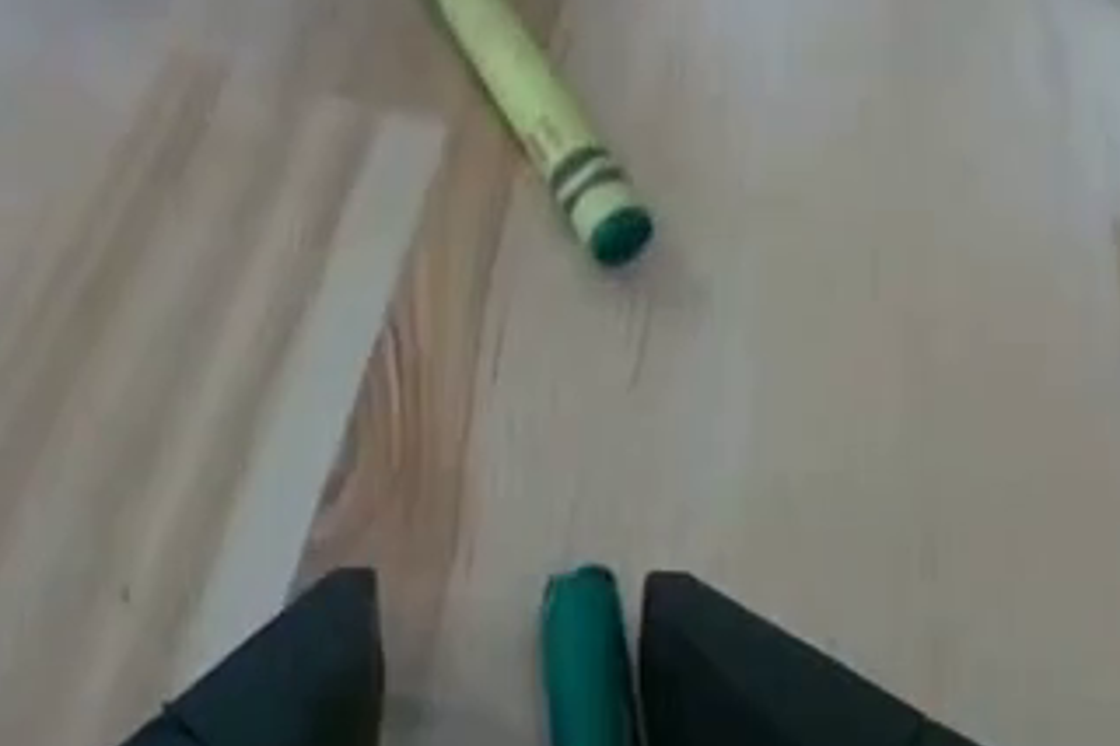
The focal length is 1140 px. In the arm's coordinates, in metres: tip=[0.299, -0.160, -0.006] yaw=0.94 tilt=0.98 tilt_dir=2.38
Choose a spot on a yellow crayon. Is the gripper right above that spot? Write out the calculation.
Yellow crayon: pixel (593, 187)
Going straight down, the gripper lands at: (496, 679)
Offset right in the image ≈ 0.012 m
Offset up in the image ≈ 0.062 m
Image right, in the arm's axes = (cos(yaw), sin(yaw)) = (cos(0.94), sin(0.94)) = (0.590, 0.808)
Image up, in the arm's axes = (-sin(yaw), cos(yaw)) = (-0.808, 0.590)
Move = offset right · image right + offset up · image up = 0.012 · (0.590, 0.808) + 0.062 · (-0.808, 0.590) = (-0.043, 0.046) m
Target = tip + move = (0.299, -0.160) + (-0.043, 0.046) = (0.256, -0.114) m
Distance to move = √((-0.043)² + 0.046²) = 0.063 m
Lined up (within 0.02 m)? 0.063 ≥ 0.02, so no
